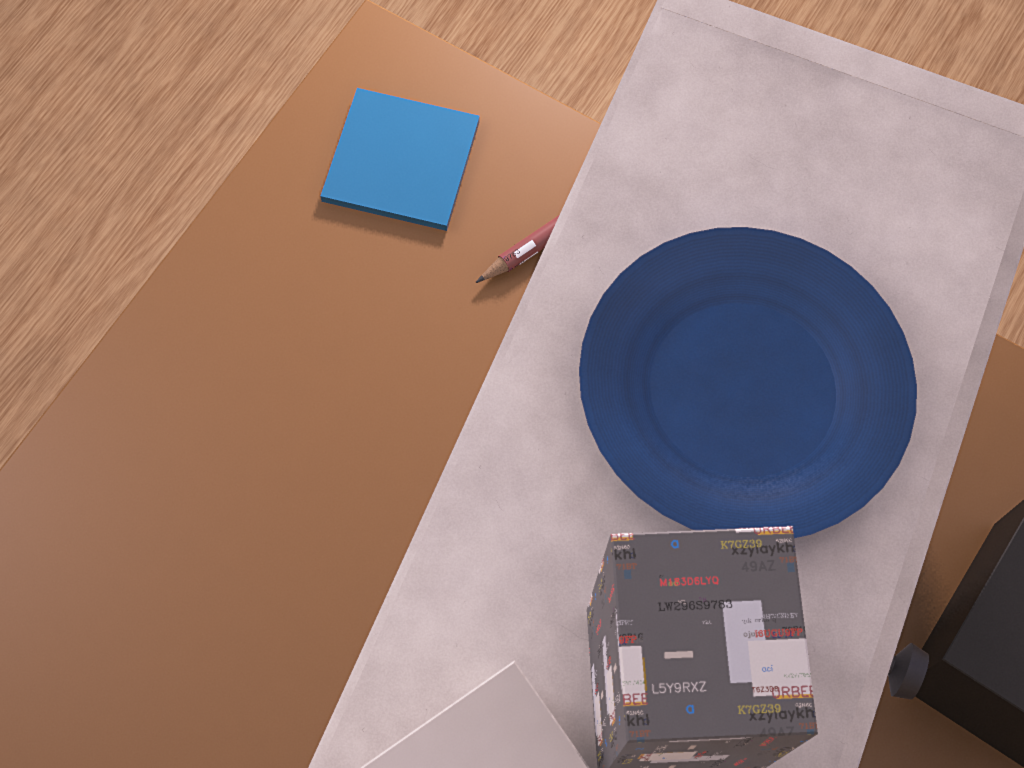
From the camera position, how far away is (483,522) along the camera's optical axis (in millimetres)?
644

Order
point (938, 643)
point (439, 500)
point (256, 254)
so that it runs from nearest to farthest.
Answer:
point (439, 500) < point (938, 643) < point (256, 254)

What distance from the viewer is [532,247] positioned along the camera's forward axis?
1067 mm

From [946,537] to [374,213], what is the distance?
0.471 meters

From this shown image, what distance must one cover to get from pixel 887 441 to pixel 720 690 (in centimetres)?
19.4

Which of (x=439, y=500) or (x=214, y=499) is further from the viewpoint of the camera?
(x=214, y=499)

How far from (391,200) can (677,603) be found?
2.069ft

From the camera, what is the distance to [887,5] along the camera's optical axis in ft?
6.637

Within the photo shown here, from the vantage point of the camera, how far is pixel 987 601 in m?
0.894

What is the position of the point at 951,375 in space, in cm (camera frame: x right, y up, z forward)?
(20.3, 0.4, 67.4)

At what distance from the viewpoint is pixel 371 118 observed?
1108mm

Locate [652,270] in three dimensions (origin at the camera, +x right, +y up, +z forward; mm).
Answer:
(65, 52, 674)

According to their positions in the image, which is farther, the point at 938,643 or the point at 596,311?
the point at 938,643

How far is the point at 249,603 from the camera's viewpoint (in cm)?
98.0

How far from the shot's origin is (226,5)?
6.557 feet

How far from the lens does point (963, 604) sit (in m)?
0.929

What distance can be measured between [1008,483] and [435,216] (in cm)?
45.1
